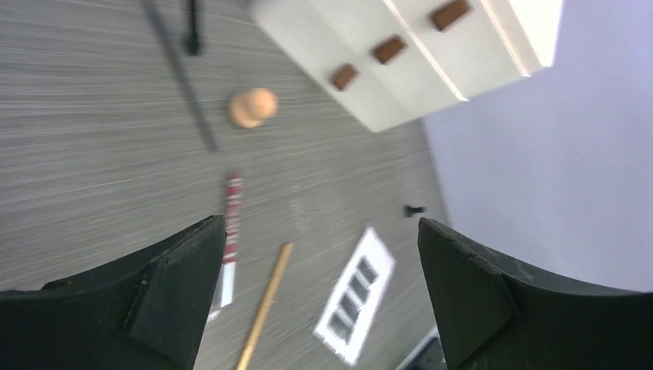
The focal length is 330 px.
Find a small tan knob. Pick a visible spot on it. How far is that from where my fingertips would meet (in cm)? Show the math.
Where the fingertips would meet: pixel (320, 227), depth ~ 14.9 cm
Small tan knob: pixel (252, 105), depth ~ 34.5 cm
Forward = object depth - fingertip depth = 34.5 - 14.9 = 19.6 cm
Right of the fingertips ~ -7.4 cm
Down from the fingertips ~ -10.2 cm
Total distance = sqrt(forward**2 + right**2 + down**2) = sqrt(19.6**2 + (-7.4)**2 + (-10.2)**2) = 23.3 cm
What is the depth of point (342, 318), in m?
0.42
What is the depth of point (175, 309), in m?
0.10
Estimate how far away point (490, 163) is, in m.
0.65
